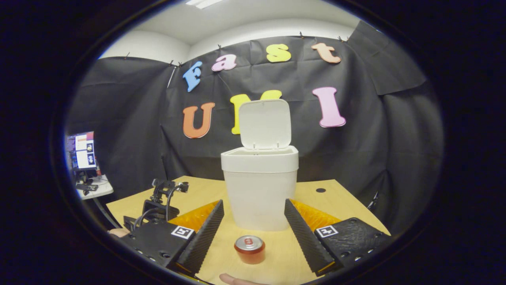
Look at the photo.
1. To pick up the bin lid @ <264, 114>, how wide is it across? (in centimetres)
19 centimetres
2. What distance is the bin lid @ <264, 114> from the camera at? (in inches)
18 inches
